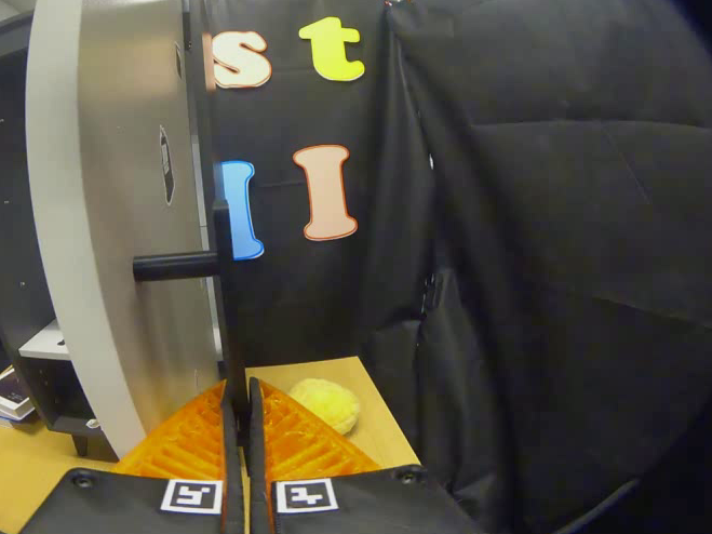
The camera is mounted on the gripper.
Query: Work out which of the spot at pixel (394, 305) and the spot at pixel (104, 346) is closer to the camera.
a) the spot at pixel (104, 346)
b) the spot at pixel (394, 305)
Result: a
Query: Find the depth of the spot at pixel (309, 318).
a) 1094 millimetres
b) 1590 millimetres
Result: a
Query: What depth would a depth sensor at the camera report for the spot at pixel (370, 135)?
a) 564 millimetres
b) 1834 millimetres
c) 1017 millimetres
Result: c
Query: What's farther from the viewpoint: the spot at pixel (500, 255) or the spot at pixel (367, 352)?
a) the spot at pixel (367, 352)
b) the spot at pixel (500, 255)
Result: a
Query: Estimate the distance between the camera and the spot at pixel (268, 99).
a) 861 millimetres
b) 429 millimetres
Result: a
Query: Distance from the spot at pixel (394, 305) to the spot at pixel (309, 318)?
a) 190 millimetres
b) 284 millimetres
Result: b
